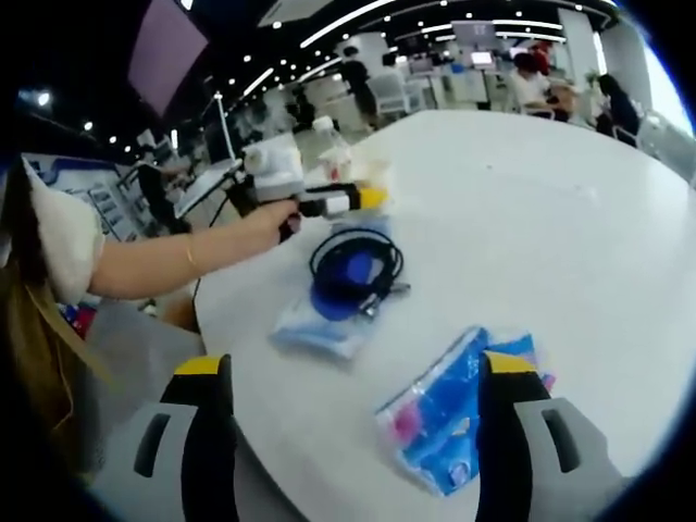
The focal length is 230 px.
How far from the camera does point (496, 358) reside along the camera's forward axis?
84 mm

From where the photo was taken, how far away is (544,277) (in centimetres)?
19.2

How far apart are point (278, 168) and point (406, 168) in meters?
0.32

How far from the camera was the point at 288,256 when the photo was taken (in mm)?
385

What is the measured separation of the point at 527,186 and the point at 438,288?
0.894ft

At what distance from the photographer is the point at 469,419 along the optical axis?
4.85 inches

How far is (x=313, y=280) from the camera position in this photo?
0.30 metres

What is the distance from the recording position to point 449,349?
18.9cm

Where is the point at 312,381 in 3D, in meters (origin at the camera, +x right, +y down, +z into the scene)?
(-0.041, 0.128, 0.210)

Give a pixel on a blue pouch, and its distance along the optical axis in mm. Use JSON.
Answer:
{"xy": [326, 310], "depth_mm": 262}

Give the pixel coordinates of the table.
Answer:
(566, 197)

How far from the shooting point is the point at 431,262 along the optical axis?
272 millimetres

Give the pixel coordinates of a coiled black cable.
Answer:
(356,266)

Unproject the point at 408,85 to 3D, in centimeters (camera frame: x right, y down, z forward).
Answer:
(68.7, -212.3, 222.3)

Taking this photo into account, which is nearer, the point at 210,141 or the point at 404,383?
the point at 404,383

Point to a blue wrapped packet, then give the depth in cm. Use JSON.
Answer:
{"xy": [452, 419], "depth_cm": 12.9}

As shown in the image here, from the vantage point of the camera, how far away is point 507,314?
187mm

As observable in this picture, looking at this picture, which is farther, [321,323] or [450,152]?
[450,152]

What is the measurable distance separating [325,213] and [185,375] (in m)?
0.25

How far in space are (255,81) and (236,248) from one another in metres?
5.64

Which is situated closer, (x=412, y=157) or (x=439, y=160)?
(x=439, y=160)
